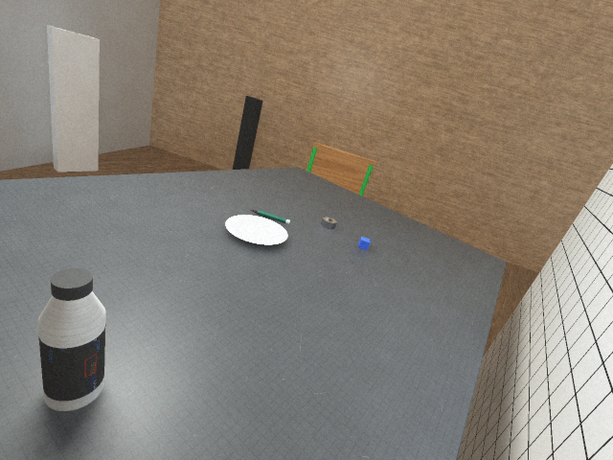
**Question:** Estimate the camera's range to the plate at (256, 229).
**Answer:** roughly 781 mm

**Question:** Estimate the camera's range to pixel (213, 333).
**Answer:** roughly 453 mm

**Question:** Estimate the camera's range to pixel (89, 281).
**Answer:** roughly 281 mm

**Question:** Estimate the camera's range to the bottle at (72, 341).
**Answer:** roughly 280 mm

